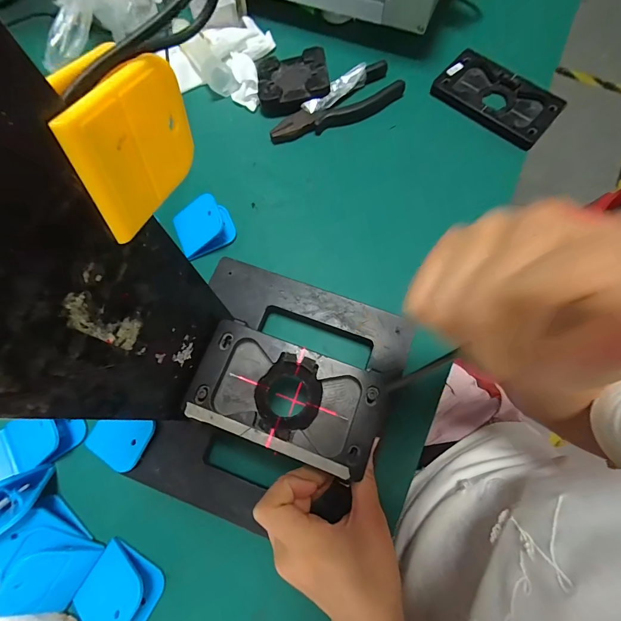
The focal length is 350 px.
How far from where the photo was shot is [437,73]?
38.9 cm

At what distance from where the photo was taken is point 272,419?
24.1 cm

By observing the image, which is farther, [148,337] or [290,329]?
[290,329]

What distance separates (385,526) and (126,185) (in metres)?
0.244

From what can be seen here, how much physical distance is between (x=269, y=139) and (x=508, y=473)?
0.435m

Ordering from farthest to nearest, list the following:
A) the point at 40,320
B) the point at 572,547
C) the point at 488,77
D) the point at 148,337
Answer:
the point at 488,77, the point at 572,547, the point at 148,337, the point at 40,320

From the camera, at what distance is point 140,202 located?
0.134 metres

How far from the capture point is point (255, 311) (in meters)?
0.312

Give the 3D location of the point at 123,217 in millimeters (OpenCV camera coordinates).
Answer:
(-69, -34, 128)

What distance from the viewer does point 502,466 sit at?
369 millimetres

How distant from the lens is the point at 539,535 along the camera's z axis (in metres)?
0.222

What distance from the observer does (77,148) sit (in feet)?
0.332

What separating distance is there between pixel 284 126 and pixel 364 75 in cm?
11.0

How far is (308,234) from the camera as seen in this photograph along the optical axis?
0.359 m

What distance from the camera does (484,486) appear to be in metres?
0.350

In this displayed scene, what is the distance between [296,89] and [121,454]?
0.399 meters

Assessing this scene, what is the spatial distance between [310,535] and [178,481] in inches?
4.70

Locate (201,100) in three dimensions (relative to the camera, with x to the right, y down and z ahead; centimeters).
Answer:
(-12.6, -24.1, 39.8)

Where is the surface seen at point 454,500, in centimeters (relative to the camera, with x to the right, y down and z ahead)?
(14.7, 19.4, 35.4)

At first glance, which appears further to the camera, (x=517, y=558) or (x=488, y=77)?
(x=488, y=77)

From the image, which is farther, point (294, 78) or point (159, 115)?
point (294, 78)

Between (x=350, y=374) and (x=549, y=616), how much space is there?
6.80 inches

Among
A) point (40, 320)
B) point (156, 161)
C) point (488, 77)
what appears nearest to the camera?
point (40, 320)
